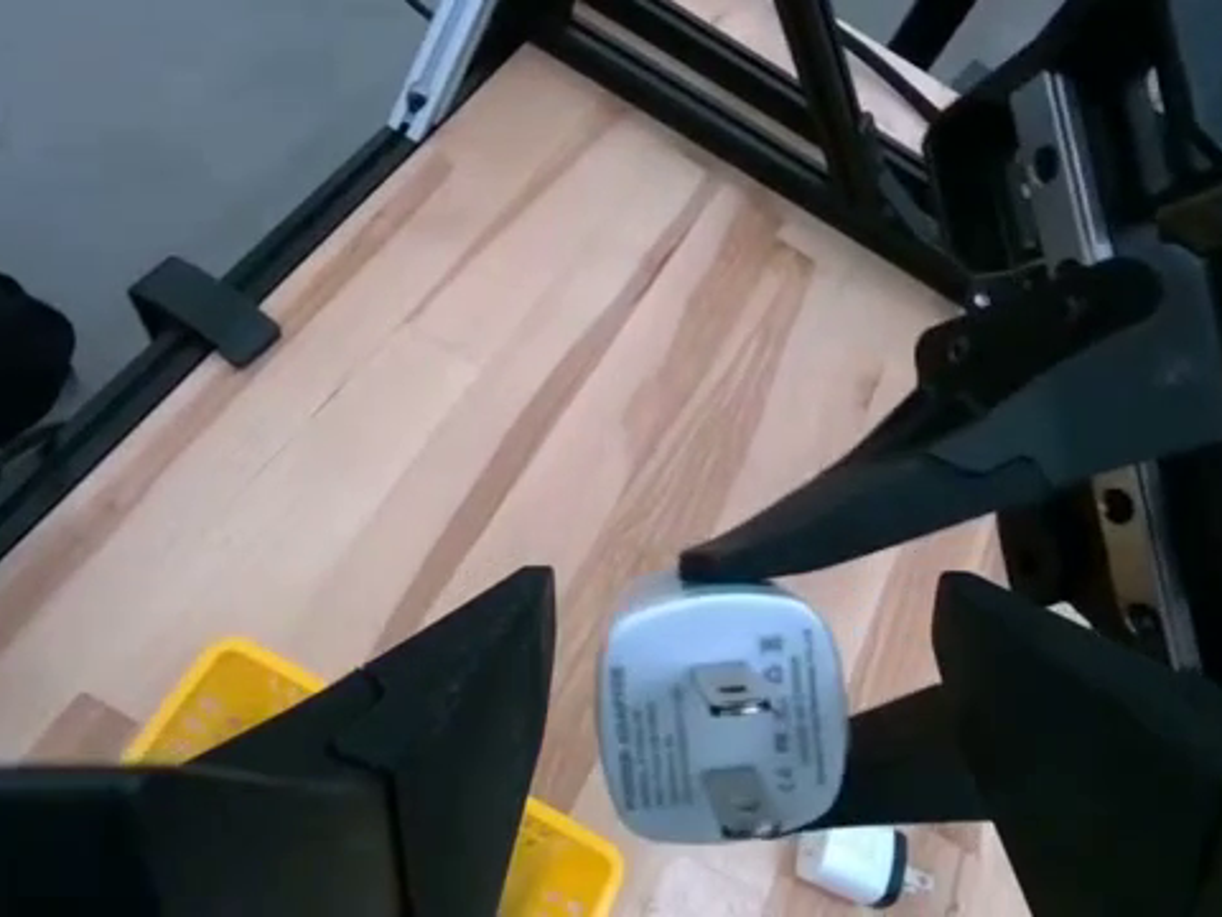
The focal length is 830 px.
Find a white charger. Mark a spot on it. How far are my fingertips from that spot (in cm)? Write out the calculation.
Where the fingertips would meet: at (752, 605), depth ≈ 10.9 cm
White charger: at (724, 709), depth ≈ 9.2 cm
Forward = object depth - fingertip depth = 9.2 - 10.9 = -1.7 cm
Right of the fingertips ≈ -0.5 cm
Down from the fingertips ≈ 0.9 cm
Total distance = sqrt(forward^2 + right^2 + down^2) = sqrt((-1.7)^2 + (-0.5)^2 + 0.9^2) = 2.0 cm
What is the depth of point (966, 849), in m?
0.36
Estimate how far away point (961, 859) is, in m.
0.36
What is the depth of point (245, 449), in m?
0.35
